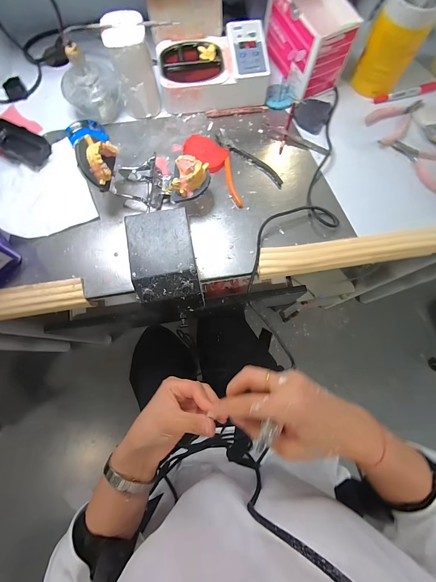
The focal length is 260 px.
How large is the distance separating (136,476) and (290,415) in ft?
0.674

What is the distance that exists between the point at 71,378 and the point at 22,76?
1.033m

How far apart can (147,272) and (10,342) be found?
87.6 centimetres

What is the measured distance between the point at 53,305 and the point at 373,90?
66.0 cm

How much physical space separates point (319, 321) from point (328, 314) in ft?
0.197

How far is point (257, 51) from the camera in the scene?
441 millimetres

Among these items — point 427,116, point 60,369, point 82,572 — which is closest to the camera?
point 82,572

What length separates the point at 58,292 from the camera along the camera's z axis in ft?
1.301

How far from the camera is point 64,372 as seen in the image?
111.3 cm

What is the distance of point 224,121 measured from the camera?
482mm

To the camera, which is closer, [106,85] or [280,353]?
[106,85]

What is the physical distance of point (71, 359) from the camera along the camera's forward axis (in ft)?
3.661

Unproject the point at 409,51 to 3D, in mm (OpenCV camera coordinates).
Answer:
(308, -385, 418)

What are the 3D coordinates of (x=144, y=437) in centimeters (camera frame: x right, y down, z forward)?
(-8.2, 16.4, 29.0)

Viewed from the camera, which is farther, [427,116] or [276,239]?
[427,116]

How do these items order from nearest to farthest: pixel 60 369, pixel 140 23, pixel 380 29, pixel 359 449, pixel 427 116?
pixel 359 449 → pixel 140 23 → pixel 380 29 → pixel 427 116 → pixel 60 369

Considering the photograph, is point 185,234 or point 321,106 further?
point 321,106

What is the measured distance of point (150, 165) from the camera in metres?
0.425

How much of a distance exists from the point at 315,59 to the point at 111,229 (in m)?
0.433

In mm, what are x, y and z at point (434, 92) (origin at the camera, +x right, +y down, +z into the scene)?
(406, -372, 488)

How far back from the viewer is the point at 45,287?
399mm

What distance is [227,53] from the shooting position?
45.1 centimetres

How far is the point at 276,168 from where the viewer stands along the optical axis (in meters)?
0.461
